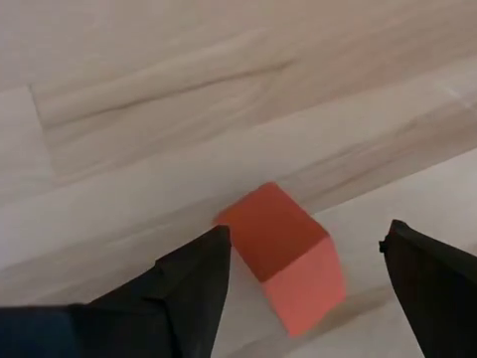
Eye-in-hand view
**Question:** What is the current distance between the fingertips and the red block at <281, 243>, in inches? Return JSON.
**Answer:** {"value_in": 0.4}

